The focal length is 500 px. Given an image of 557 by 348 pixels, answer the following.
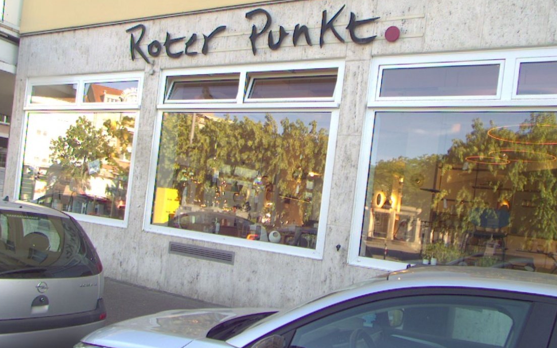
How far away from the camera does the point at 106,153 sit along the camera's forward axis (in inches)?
598

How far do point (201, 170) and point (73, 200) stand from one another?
896cm

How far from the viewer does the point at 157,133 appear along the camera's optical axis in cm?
827

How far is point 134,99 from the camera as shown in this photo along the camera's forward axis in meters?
10.5

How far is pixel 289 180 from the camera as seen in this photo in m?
12.4

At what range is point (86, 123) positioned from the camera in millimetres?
11396

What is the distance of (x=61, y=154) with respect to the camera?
10.9 m

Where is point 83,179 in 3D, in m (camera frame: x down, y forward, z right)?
(0.11, 9.47, -3.76)

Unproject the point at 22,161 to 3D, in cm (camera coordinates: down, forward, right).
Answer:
(-25, 992, -517)

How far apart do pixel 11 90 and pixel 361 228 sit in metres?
9.53

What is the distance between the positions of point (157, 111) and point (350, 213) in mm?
3770

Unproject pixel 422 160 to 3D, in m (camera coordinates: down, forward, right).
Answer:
(-0.27, 11.52, 3.27)

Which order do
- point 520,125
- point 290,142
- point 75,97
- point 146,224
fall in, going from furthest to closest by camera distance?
point 290,142, point 75,97, point 146,224, point 520,125

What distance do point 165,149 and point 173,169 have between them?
39 centimetres

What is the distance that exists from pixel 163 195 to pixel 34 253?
15.1 feet

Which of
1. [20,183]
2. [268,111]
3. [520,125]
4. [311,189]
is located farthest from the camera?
[311,189]

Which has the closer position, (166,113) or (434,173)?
(166,113)

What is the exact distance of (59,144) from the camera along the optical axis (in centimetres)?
1079

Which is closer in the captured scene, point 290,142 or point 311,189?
point 290,142

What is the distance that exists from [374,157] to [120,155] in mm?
11102

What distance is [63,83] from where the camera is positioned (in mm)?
9583

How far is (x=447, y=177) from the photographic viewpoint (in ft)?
63.7

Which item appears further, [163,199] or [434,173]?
[434,173]
